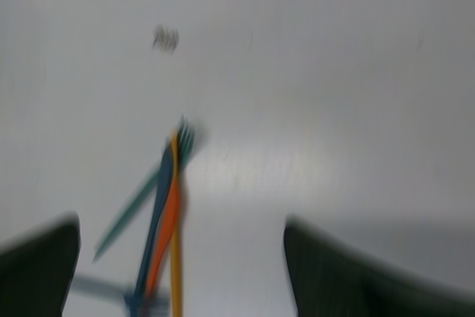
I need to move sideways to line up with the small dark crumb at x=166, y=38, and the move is 2 centimetres to the left.
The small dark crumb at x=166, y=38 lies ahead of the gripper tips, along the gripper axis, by 23 centimetres.
